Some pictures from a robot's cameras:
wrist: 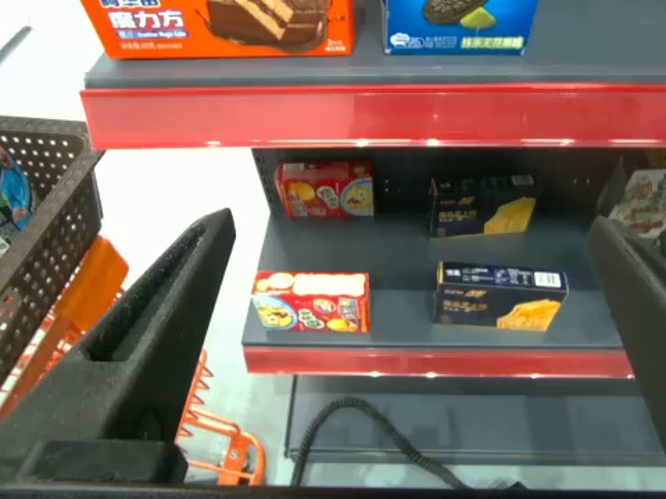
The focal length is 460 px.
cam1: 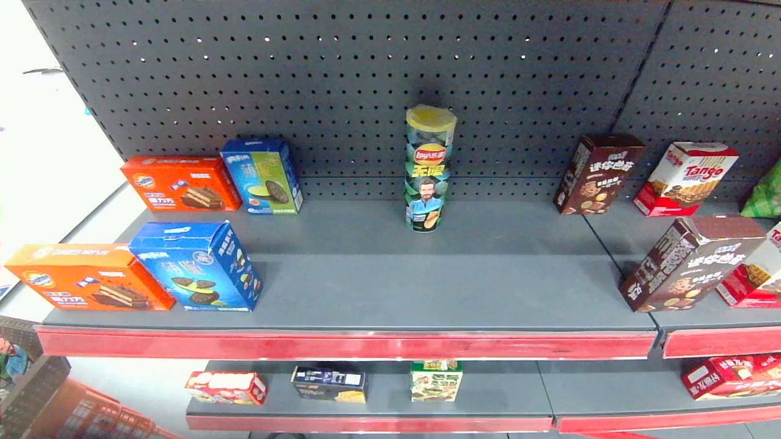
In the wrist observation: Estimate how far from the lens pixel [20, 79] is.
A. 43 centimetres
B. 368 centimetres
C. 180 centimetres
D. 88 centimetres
C.
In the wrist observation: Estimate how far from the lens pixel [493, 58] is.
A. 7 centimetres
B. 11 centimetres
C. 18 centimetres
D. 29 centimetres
D.
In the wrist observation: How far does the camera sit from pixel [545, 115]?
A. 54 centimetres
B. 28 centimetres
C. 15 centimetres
B.
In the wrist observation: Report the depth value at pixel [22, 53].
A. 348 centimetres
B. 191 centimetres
B.
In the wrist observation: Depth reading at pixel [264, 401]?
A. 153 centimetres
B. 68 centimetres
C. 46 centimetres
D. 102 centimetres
D.
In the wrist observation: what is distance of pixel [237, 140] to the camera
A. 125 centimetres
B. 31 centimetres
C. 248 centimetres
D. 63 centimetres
B.
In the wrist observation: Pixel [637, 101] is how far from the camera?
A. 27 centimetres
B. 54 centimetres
A.
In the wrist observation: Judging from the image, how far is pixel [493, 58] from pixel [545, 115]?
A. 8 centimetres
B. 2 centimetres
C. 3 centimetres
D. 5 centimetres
D.
